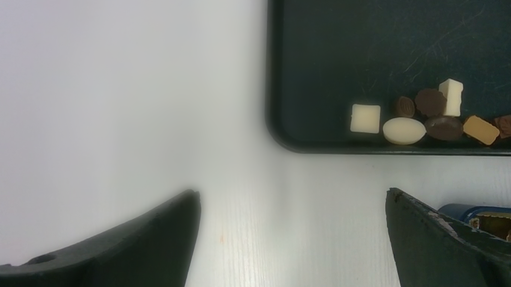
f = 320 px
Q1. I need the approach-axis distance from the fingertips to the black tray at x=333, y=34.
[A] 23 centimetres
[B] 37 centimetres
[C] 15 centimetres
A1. A

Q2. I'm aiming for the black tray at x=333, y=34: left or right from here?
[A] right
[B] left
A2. A

